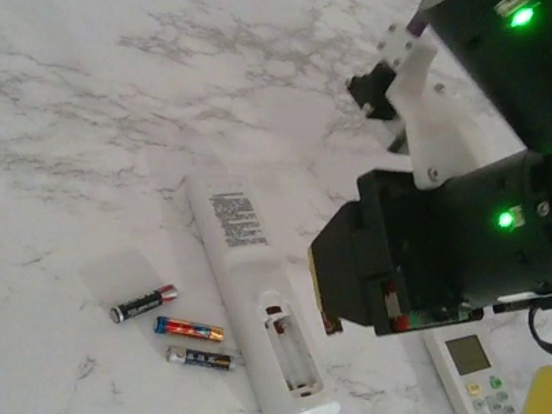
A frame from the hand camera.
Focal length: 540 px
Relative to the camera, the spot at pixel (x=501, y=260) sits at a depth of 20cm.
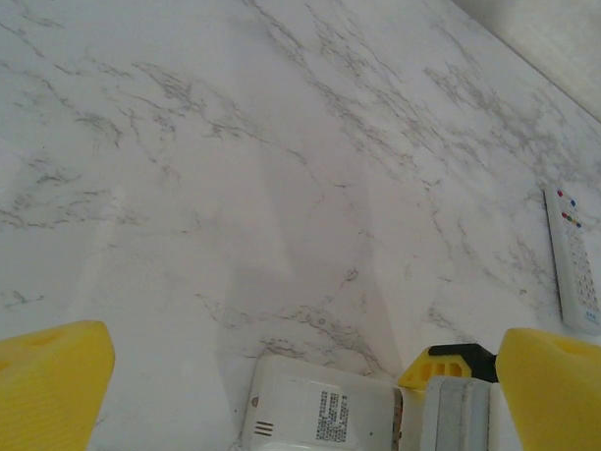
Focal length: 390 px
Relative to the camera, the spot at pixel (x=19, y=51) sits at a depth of 21cm.
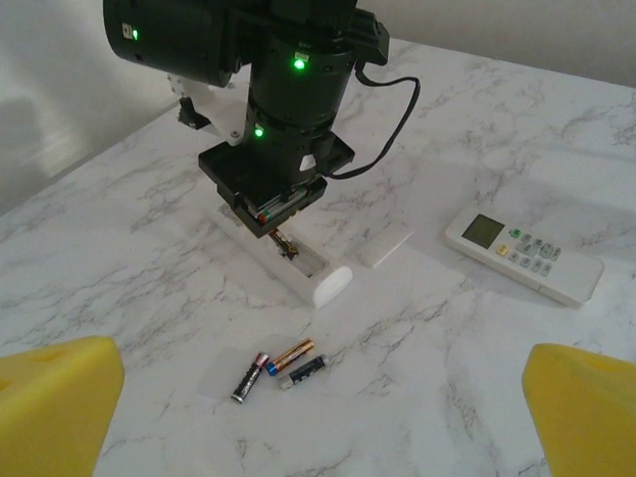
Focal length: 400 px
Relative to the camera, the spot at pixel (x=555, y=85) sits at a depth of 56cm.
